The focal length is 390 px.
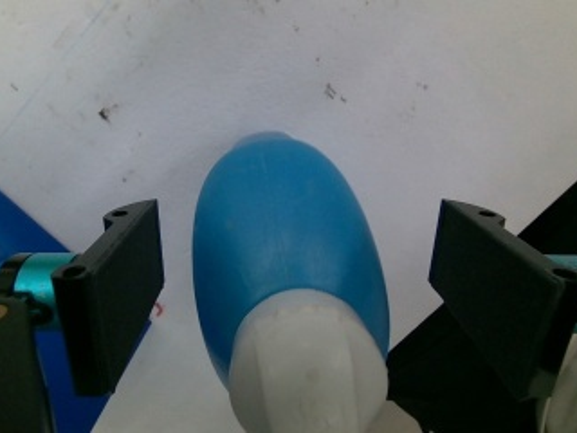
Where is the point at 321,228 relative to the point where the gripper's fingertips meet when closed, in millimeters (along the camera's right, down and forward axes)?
(6, -5, -14)

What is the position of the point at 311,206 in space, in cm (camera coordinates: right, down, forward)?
(0.6, -0.3, 10.2)

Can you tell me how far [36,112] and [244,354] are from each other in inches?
9.50

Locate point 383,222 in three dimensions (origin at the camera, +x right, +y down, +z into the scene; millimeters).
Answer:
(64, 4, 273)

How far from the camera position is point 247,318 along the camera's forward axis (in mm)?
84

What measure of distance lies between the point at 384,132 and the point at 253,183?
177 mm

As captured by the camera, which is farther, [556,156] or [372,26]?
[556,156]

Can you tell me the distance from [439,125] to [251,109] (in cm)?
12.3

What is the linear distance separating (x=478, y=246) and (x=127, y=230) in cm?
8.0

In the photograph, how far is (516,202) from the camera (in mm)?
277

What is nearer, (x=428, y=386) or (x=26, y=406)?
(x=26, y=406)

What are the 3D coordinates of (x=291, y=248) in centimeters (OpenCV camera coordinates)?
(0.0, 0.8, 9.6)

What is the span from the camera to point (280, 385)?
0.074 metres

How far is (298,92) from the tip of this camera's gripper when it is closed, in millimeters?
161

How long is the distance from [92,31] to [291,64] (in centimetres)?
12.4

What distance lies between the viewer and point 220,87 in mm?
245

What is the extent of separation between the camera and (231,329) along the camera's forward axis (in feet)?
0.316

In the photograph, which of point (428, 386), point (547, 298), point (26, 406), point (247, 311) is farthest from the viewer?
point (428, 386)

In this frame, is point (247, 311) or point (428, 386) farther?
point (428, 386)

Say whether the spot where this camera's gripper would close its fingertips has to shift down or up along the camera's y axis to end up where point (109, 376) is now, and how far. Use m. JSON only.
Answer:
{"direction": "down", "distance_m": 0.023}

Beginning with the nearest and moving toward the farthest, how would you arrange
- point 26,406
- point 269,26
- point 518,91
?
point 26,406 < point 269,26 < point 518,91

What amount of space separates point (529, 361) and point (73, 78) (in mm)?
267

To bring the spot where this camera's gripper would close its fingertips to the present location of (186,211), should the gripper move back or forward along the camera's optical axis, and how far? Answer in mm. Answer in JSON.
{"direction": "forward", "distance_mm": 146}

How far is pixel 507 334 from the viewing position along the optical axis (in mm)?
83

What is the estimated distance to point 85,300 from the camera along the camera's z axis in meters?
0.068

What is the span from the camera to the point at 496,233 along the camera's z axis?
0.089m

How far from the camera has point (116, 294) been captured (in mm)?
77
